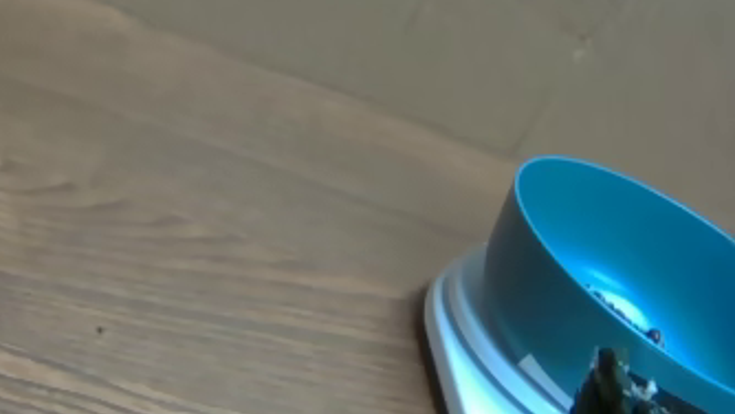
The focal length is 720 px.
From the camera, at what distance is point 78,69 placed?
0.460 m

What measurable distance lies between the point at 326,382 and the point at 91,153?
186mm

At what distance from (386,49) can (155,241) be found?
32.5cm

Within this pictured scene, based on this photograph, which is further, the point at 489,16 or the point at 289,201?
the point at 489,16

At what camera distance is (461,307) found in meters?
0.384

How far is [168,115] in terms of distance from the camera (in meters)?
0.468

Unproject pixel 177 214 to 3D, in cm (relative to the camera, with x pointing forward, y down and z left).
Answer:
(38.9, 0.5, 10.6)

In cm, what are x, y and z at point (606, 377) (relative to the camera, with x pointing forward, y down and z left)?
(10.2, 2.2, -3.0)

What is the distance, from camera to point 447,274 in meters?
0.420

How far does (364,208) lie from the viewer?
492mm

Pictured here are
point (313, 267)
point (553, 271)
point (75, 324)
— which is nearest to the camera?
point (75, 324)

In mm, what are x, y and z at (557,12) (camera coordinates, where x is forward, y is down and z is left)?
(624, -165, -157)

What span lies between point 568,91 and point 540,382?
38.1 centimetres

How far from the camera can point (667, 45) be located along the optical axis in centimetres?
65.5

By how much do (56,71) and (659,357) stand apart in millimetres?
376

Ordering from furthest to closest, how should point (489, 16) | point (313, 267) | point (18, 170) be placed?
point (489, 16) → point (313, 267) → point (18, 170)

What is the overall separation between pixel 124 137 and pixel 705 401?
32.2 centimetres

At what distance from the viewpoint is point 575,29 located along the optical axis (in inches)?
25.00

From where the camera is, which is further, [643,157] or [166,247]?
[643,157]

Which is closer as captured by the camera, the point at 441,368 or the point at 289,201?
the point at 441,368

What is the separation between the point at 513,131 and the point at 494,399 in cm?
37.0

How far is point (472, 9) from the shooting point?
24.11 inches

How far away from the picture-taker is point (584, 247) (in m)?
0.451
